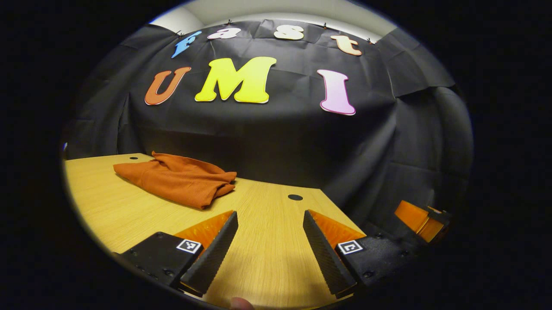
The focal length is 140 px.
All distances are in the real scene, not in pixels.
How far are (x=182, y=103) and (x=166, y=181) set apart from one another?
18.59 inches

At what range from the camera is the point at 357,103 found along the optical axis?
0.521m

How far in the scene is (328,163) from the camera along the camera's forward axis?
58.2cm

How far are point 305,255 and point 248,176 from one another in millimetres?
453

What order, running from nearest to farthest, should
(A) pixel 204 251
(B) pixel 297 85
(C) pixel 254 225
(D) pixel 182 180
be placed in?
(A) pixel 204 251 < (C) pixel 254 225 < (D) pixel 182 180 < (B) pixel 297 85

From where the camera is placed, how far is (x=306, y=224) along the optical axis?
0.429 ft

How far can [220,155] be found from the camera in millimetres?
572

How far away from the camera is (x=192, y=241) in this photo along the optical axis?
65 mm

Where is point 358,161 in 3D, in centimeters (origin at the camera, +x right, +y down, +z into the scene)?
(39.4, 1.3, 56.7)

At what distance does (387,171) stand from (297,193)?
0.492 metres

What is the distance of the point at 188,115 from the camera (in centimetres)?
53.0

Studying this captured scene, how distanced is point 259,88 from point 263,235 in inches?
23.45

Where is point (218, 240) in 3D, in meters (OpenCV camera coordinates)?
(-0.043, 0.070, 0.081)

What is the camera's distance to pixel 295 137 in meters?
0.548

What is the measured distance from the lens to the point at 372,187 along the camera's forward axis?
0.561 meters

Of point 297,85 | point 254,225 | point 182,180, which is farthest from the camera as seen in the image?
point 297,85

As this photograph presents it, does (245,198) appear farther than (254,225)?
Yes

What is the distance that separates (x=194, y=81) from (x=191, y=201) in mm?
653

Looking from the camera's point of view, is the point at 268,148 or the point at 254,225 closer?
the point at 254,225

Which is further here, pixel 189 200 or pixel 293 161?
pixel 293 161

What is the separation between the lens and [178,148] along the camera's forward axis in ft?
1.860

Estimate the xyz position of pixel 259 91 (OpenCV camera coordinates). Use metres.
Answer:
(-0.067, -0.326, 0.526)

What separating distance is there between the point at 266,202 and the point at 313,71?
0.671 m
